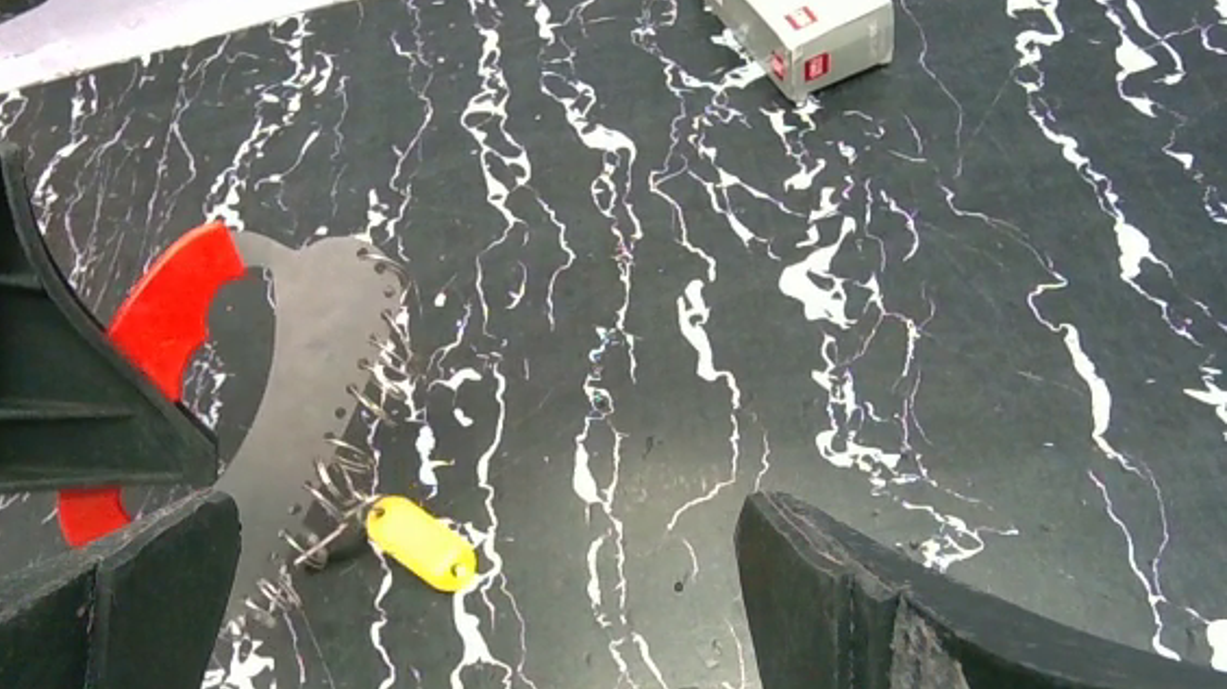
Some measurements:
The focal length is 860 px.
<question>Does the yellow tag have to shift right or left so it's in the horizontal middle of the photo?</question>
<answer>right</answer>
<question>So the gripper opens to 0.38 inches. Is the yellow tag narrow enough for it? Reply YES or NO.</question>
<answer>NO</answer>
